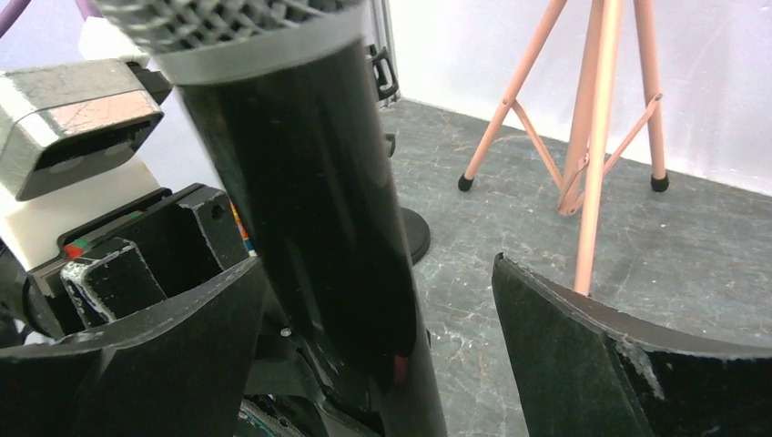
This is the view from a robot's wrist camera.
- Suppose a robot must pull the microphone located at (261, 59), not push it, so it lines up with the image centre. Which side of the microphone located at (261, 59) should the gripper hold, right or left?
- Right.
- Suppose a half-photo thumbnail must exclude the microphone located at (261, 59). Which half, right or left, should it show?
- Right.
